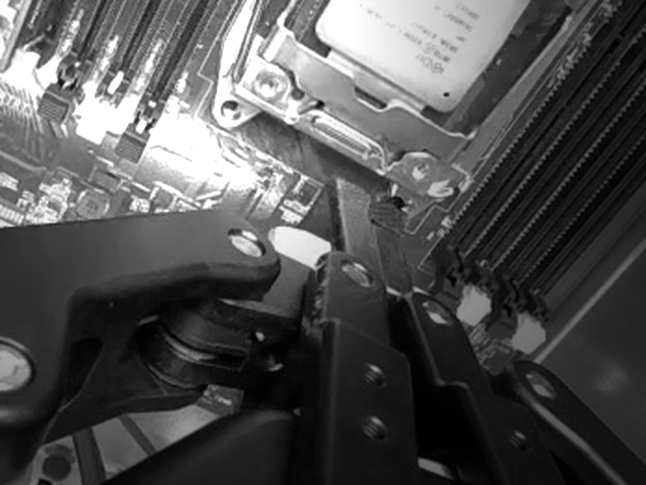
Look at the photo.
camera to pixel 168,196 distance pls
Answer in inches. 8.1 inches
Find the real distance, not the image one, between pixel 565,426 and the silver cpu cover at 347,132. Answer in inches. 4.1 inches
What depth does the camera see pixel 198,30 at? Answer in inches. 7.3 inches
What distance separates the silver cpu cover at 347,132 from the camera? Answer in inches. 7.7 inches
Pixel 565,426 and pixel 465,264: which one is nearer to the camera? pixel 565,426
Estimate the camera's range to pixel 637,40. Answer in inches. 7.6 inches
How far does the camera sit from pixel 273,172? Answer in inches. 8.1 inches
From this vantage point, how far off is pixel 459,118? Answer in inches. 7.8 inches
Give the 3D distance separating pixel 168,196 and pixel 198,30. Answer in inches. 1.9 inches
